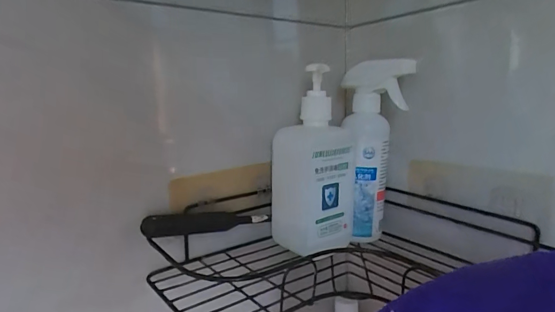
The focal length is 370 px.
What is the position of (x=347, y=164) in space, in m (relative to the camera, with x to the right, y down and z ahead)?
(0.075, 0.009, 0.398)

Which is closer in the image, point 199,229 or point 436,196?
point 199,229

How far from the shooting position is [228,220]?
37.9 cm

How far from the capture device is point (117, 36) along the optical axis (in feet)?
0.969

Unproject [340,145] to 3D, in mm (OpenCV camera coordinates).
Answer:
(65, -11, 381)

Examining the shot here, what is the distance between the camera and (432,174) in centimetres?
41.5

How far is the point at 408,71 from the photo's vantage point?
386mm

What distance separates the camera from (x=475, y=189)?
1.255ft

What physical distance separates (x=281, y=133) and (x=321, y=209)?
8.8 cm

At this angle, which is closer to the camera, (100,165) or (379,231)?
(100,165)

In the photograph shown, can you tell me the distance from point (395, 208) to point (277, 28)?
26.8 cm

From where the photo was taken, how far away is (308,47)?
0.592 meters

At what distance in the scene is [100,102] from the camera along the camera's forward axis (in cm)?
29.9

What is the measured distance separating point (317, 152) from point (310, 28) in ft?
0.747

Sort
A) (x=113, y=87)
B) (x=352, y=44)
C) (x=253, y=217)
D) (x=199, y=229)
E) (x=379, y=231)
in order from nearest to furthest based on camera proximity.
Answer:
(x=113, y=87) → (x=199, y=229) → (x=253, y=217) → (x=379, y=231) → (x=352, y=44)

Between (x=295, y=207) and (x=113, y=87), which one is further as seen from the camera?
(x=295, y=207)

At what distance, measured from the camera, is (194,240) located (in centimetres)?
36.1

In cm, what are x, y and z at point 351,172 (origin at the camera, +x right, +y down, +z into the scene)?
(8.0, 1.8, 40.3)

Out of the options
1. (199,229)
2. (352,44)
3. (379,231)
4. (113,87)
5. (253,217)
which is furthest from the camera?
(352,44)

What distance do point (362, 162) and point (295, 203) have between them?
0.301 feet

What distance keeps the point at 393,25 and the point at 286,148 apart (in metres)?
0.222

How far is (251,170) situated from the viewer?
407 mm

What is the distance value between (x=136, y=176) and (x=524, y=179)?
350 mm
